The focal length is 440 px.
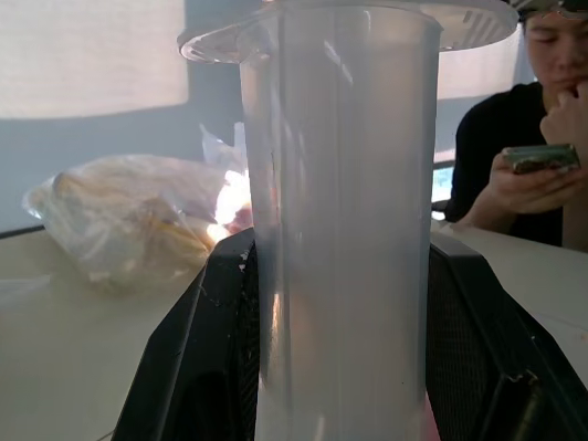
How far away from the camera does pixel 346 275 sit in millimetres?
78

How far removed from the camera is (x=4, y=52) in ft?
2.222

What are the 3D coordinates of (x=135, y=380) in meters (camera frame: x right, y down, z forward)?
(-0.022, 0.023, 0.062)

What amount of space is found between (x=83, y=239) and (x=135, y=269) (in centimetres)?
6.4

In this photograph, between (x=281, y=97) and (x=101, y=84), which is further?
(x=101, y=84)

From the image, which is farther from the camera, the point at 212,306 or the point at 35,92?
the point at 35,92

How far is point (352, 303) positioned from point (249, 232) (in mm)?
29

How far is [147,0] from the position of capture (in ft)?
2.644

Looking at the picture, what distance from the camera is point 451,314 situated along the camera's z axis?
0.074m

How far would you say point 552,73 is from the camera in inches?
28.75

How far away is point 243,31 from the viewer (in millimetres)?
78

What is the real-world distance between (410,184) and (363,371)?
3.6 centimetres

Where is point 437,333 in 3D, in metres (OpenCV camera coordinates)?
(0.027, 0.021, 0.082)

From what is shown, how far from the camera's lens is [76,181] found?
55.1 centimetres

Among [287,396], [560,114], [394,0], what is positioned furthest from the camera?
[560,114]

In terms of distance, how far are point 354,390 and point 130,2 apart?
0.882 meters

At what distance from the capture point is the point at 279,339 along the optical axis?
0.285 feet
